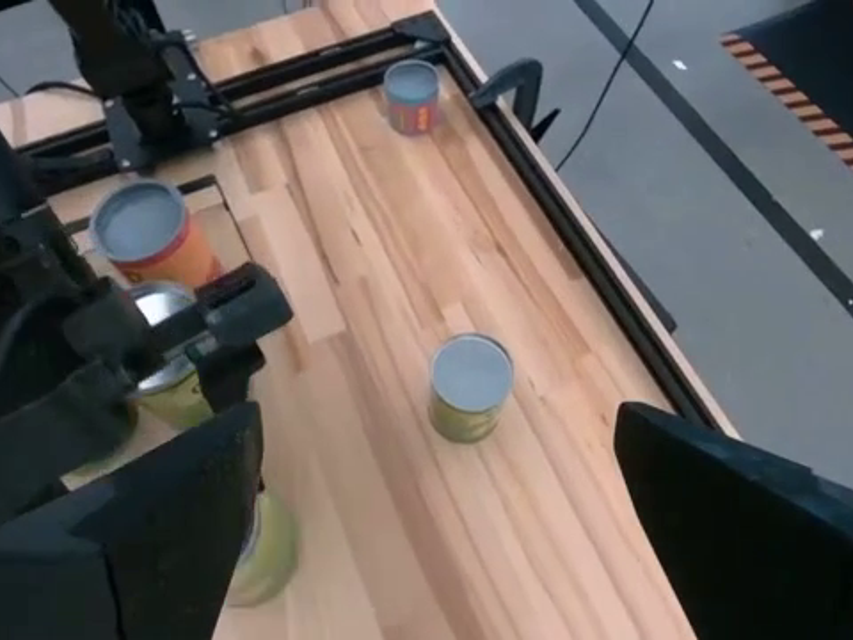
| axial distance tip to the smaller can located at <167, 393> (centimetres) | 16.3 |
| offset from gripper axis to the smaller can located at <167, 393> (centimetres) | 12.4 left / 8.0 down |
